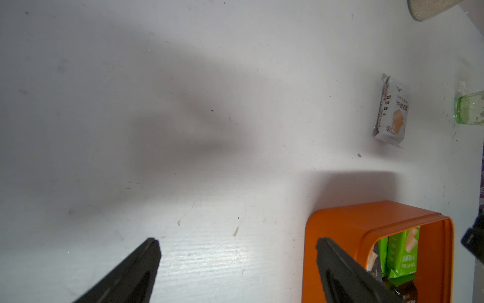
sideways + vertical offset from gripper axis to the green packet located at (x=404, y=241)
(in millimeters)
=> 204 mm right, 103 mm down
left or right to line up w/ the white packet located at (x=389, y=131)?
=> right
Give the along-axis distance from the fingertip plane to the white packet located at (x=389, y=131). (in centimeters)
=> approximately 14.9 cm
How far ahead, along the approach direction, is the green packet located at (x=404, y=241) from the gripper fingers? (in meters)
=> approximately 0.076 m
